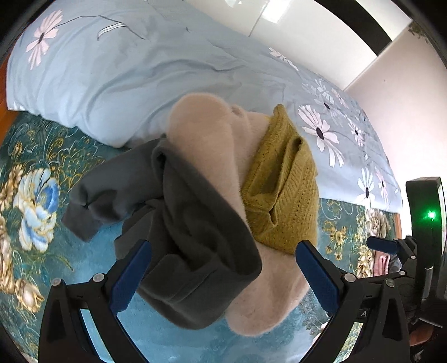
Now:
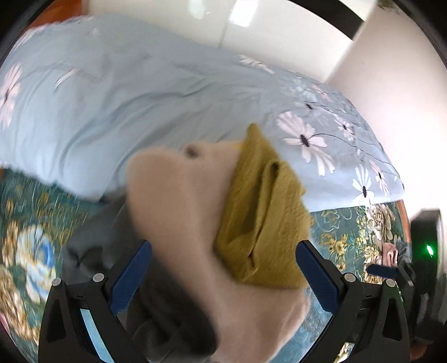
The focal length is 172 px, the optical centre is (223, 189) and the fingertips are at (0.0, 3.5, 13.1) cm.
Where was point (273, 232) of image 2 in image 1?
[291, 198]
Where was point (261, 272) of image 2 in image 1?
[276, 233]
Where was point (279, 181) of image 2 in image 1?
[299, 155]
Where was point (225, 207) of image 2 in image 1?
[252, 165]
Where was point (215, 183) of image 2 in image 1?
[247, 141]
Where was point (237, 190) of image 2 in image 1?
[264, 153]
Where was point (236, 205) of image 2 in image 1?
[262, 166]
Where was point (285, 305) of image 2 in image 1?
[293, 271]
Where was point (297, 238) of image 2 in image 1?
[309, 210]
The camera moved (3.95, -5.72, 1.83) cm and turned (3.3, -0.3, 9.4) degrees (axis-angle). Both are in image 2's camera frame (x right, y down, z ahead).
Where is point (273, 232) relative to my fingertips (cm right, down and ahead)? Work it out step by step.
In image 1: (291, 198)
Lens distortion: too large to triangulate
Depth by eye: about 25.9 cm
Right of the camera: about 8.1 cm
Down from the camera: about 6.9 cm
Offset = (right, down, depth) - fingertips = (8.1, 6.9, 25.9) - (0.0, 3.5, 13.1) = (8.1, 3.4, 12.8) cm
Would the fingertips close on that exact spot? no
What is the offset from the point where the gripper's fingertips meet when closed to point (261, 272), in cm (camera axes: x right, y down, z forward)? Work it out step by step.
In image 1: (276, 233)
Lens distortion: too large to triangulate
Depth by eye: about 23.4 cm
Right of the camera: about 5.8 cm
Down from the camera: about 12.6 cm
Offset = (right, down, depth) - fingertips = (5.8, 12.6, 23.4) - (0.0, 3.5, 13.1) = (5.8, 9.1, 10.3) cm
Would the fingertips close on that exact spot? no
